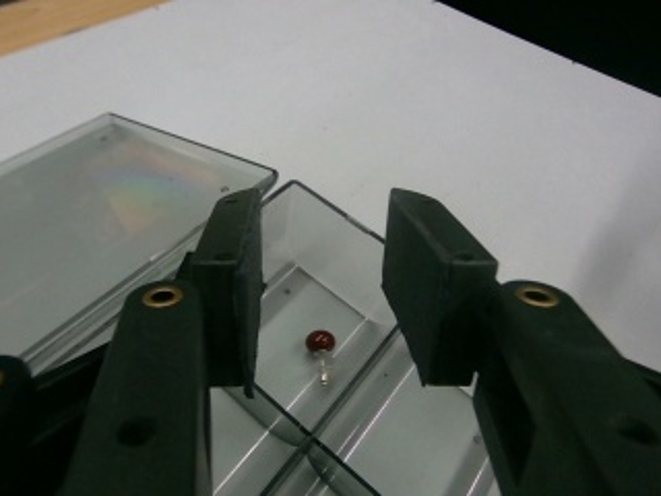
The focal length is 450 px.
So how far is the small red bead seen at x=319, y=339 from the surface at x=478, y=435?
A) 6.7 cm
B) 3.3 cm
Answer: A)
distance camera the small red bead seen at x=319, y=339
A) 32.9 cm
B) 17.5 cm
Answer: B)
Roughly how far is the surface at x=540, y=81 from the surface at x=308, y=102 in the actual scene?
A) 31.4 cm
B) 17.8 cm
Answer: B)
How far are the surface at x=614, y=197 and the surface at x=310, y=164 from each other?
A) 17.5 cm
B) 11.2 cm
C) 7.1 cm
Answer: A)
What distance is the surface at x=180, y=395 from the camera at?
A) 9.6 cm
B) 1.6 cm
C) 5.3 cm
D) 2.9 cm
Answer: C)
